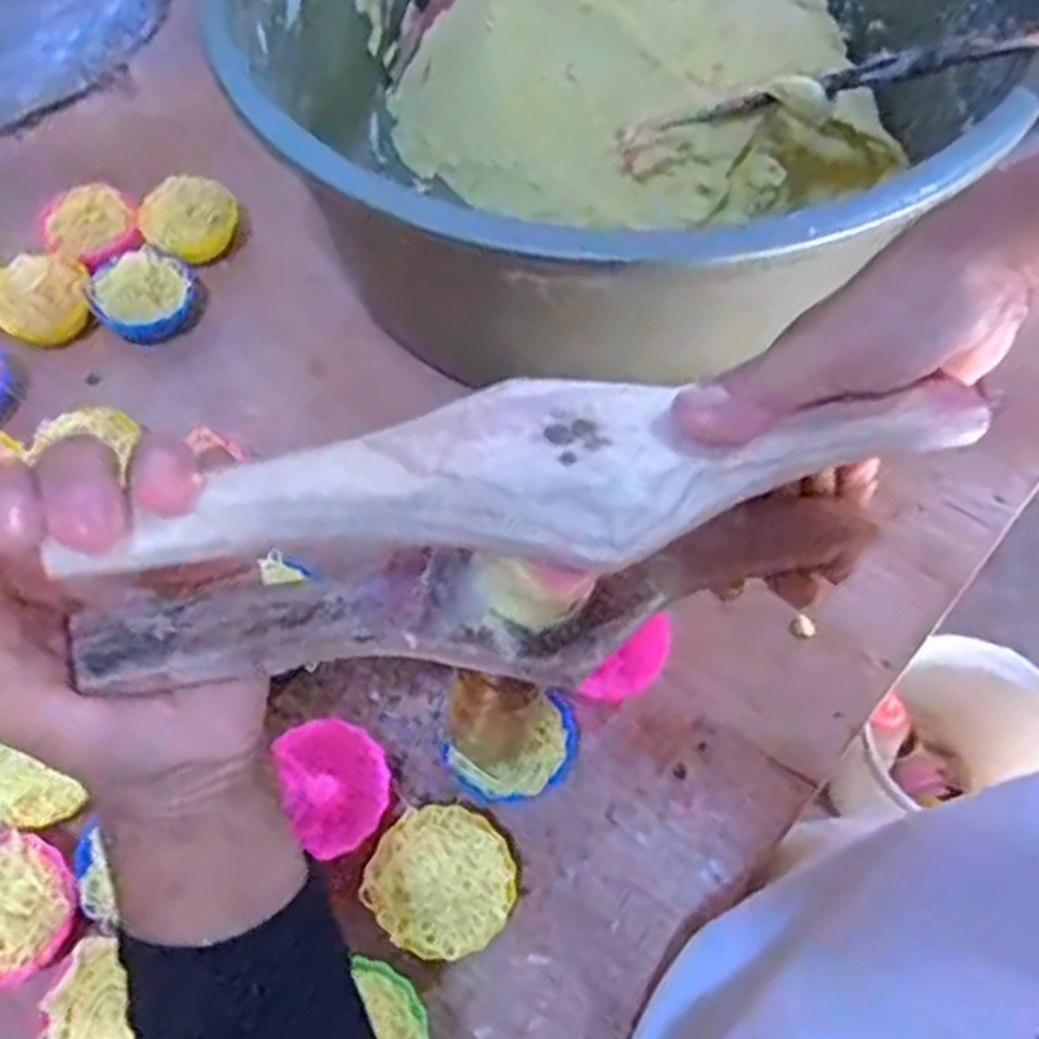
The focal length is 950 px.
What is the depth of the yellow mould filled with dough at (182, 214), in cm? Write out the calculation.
Edge pixels: (136, 219), (241, 219)
Actual size ≈ 6.8 cm
Size in the image = 241 - 136 = 105 px
Distance = focal length * actual size / size in the image = 950 * 6.8 / 105 = 61.5 cm
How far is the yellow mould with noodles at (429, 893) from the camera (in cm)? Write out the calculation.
Edge pixels: (358, 889), (519, 889)
Actual size ≈ 7.0 cm
Size in the image = 519 - 358 = 161 px
Distance = focal length * actual size / size in the image = 950 * 7.0 / 161 = 41.3 cm
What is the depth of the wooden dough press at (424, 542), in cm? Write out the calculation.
Edge pixels: (46, 549), (875, 530)
Actual size ≈ 24.5 cm
Size in the image = sqrt((875 - 46)^2 + (549 - 530)^2) = 829 px
Distance = focal length * actual size / size in the image = 950 * 24.5 / 829 = 28.1 cm
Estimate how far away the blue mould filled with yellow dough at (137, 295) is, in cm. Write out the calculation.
Edge pixels: (87, 295), (201, 295)
Actual size ≈ 7.0 cm
Size in the image = 201 - 87 = 114 px
Distance = focal length * actual size / size in the image = 950 * 7.0 / 114 = 58.3 cm
